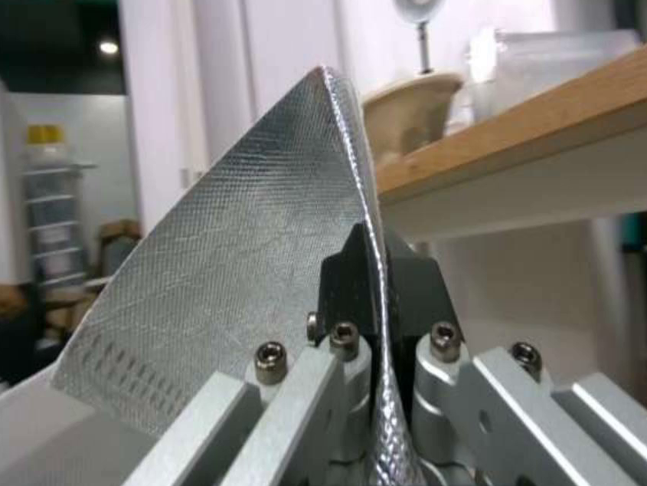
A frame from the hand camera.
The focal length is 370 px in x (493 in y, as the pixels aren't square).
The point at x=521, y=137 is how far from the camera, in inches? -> 9.4 inches
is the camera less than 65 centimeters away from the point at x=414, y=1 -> no
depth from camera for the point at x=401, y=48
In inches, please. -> 51.3 inches
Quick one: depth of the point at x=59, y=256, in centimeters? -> 332.4 centimeters
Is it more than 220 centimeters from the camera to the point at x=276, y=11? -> no
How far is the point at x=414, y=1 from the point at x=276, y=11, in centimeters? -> 81.9 centimeters
